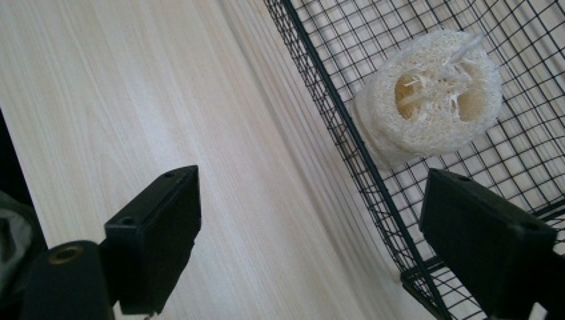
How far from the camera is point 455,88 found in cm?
14.4

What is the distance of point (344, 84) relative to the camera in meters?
0.232

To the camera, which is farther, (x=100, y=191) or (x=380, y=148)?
(x=100, y=191)

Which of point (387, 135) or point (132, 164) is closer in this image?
point (387, 135)

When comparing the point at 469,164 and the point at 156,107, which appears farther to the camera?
the point at 156,107

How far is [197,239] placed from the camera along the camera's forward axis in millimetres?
224

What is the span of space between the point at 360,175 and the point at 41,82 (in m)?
0.283

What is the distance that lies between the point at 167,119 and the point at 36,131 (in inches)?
4.54

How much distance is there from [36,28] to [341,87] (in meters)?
0.276

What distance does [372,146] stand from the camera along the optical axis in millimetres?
172

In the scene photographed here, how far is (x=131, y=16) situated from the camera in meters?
0.253

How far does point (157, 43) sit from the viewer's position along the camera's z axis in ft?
0.814

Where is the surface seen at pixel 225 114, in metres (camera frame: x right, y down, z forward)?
(-0.046, -0.037, 0.236)

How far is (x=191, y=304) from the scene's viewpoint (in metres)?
0.218

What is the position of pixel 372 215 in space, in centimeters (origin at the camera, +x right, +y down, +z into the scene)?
(6.8, 4.2, 21.8)

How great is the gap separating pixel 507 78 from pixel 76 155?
35.2cm

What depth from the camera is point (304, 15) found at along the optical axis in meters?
0.242
